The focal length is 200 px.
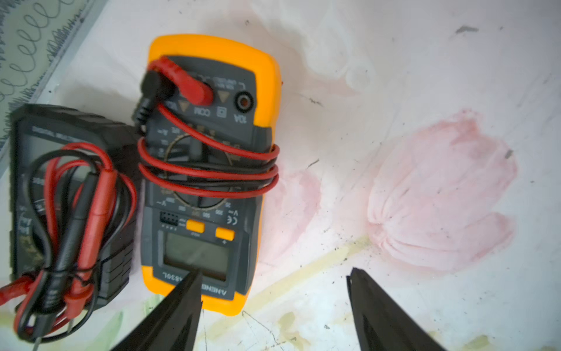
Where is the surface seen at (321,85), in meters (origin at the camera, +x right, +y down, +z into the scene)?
(0.029, -0.052, 0.129)

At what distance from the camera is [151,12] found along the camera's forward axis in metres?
0.123

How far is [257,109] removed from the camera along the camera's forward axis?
8.9 cm

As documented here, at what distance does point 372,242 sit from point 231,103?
13.6cm

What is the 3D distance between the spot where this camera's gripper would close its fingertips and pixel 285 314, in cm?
9.0

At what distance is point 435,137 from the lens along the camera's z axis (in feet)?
0.438

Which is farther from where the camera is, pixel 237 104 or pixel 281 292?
pixel 281 292

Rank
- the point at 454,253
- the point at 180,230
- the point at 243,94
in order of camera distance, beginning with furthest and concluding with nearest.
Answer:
the point at 454,253, the point at 180,230, the point at 243,94

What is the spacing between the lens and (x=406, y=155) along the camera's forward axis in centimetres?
13.6

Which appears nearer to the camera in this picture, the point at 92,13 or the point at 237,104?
the point at 237,104

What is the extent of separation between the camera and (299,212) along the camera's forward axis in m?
0.145

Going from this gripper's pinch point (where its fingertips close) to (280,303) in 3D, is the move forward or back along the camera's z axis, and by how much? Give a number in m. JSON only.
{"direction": "forward", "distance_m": 0.065}

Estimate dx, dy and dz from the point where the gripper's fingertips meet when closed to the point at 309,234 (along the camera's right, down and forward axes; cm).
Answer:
(2.5, -0.6, 5.3)

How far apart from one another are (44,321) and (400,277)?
0.226 metres

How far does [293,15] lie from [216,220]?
4.84 inches

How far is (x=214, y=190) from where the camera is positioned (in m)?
0.092

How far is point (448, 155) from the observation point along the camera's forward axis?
0.444ft

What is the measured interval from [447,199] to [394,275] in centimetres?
6.6

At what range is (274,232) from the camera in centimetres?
14.9

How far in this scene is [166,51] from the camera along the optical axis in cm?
8.9

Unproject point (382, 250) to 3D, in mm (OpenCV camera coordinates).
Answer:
(81, 57, 150)

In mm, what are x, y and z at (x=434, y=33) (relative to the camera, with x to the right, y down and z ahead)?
(98, -79, 122)

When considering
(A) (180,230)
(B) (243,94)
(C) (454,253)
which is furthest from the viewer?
(C) (454,253)

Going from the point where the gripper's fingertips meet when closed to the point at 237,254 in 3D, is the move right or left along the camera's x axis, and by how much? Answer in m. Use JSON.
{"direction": "left", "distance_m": 0.022}

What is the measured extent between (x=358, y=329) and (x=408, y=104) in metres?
0.126

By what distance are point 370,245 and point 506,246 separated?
101mm

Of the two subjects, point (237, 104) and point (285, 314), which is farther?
point (285, 314)
